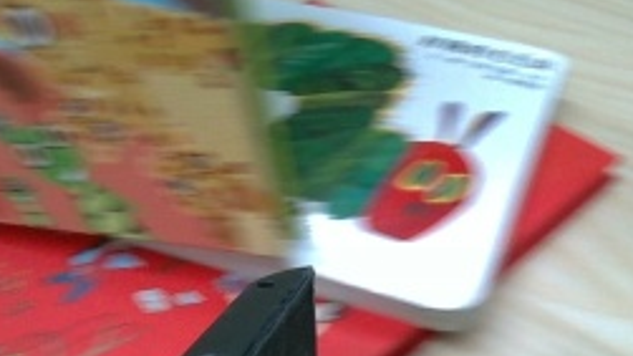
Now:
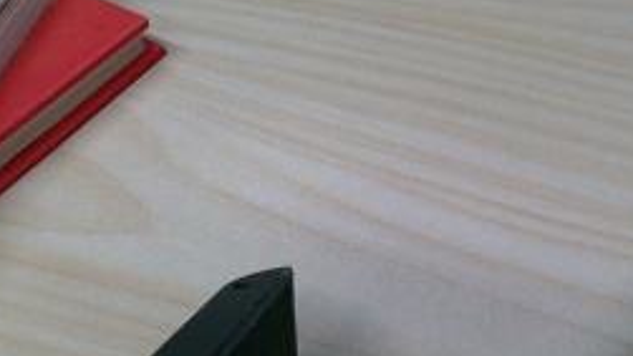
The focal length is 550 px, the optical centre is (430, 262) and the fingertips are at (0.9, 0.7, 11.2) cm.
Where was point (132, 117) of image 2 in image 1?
[599, 224]
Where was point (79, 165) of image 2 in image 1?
[569, 256]
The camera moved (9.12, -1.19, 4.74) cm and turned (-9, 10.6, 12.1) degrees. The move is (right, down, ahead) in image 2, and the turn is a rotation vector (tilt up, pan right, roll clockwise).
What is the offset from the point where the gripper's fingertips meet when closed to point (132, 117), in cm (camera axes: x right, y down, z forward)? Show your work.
In image 1: (599, 224)
Lens distortion: small
With the camera's turn undone = (599, 224) rotated by (9, -10.6, -12.1) degrees = (476, 115)
Shift in x = 476 - 132 = 344 px
Pixels from centre = 476 - 430 = 46 px
Depth = (focal length × move right - pixels from centre × move ahead) / shift = (550 × 9.12 - 46 × 4.74) / 344 = (5016 - 218.04) / 344 = 4797.96 / 344 = 13.9 cm
Right of the camera = (x - centre x) × depth / focal length = (132 - 430) × 13.9 / 550 = -7.5 cm
Down from the camera = (y - centre y) × depth / focal length = (117 - 262) × 13.9 / 550 = -3.7 cm
Offset = (right, down, depth) - fingertips = (-7.5, -3.7, 13.9) - (0.9, 0.7, 11.2) = (-8.4, -4.4, 2.7) cm
Between the fingers? no
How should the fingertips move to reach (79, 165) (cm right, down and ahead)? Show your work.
In image 1: (569, 256)
Lens distortion: small
With the camera's turn undone = (569, 256) rotated by (9, -10.6, -12.1) degrees = (453, 152)
Shift in x = 453 - 79 = 374 px
Pixels from centre = 453 - 430 = 23 px
Depth = (focal length × move right - pixels from centre × move ahead) / shift = (550 × 9.12 - 23 × 4.74) / 374 = (5016 - 109.02) / 374 = 4906.98 / 374 = 13.1 cm
Right of the camera = (x - centre x) × depth / focal length = (79 - 430) × 13.1 / 550 = -8.4 cm
Down from the camera = (y - centre y) × depth / focal length = (165 - 262) × 13.1 / 550 = -2.3 cm
Offset = (right, down, depth) - fingertips = (-8.4, -2.3, 13.1) - (0.9, 0.7, 11.2) = (-9.3, -3.0, 1.9) cm
Between the fingers? no
